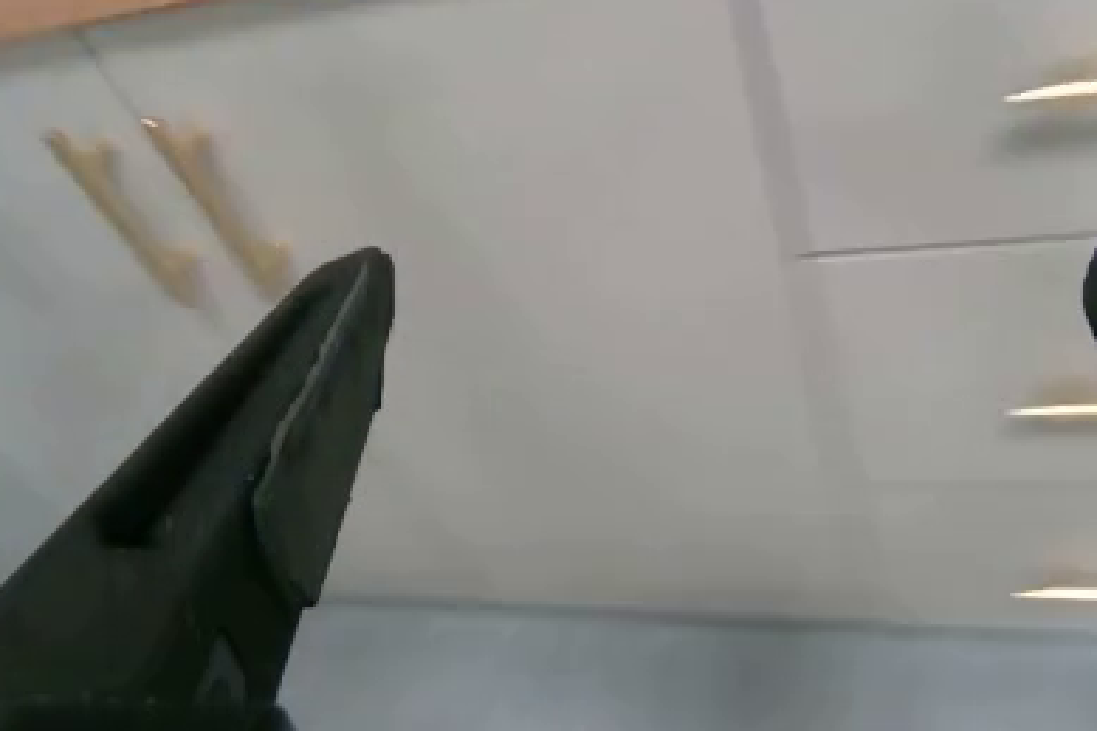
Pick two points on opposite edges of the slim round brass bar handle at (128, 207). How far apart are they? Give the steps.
True span ~ 14.1 cm
Edges: (75, 141), (198, 296)
Span in the image = sqrt((198 - 75)**2 + (296 - 141)**2) = 198 px
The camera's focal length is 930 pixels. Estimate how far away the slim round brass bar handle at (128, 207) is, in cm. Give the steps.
Depth = focal length * true span / span in the image = 930 * 14.1 / 198 = 66.2 cm
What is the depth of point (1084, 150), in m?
0.478
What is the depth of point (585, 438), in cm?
73.2
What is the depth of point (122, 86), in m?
0.570
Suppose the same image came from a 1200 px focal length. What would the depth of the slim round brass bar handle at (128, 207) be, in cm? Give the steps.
Depth = focal length * true span / span in the image = 1200 * 14.1 / 198 = 85.5 cm
